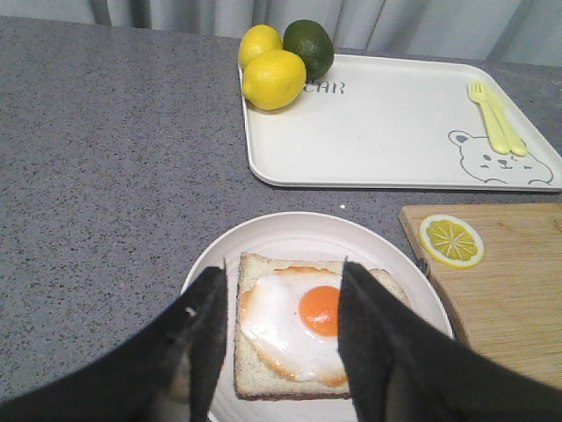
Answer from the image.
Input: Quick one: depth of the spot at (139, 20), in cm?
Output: Close to 63.5 centimetres.
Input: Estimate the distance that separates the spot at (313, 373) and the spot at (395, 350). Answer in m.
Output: roughly 0.224 metres
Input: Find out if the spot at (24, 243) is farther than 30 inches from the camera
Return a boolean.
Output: false
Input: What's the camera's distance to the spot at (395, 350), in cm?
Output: Roughly 7.8 centimetres.
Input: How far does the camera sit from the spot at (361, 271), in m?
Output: Estimated at 0.111 metres.
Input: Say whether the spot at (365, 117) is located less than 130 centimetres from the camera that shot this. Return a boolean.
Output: true
